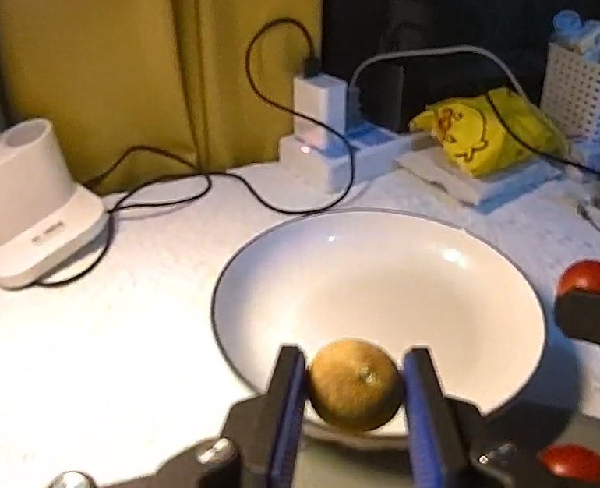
Which is more close to camera, the point at (423,68) or the dull greenish-brown round citrus fruit at (356,384)? -> dull greenish-brown round citrus fruit at (356,384)
distance from camera to the point at (215,295), in inches? Number only. -> 10
Taking 8 inches as the threshold, is the point at (91,170) beyond it from the camera? Yes or no? -> Yes
Find the depth of the point at (585,400). In inches, please. Number only. -> 9
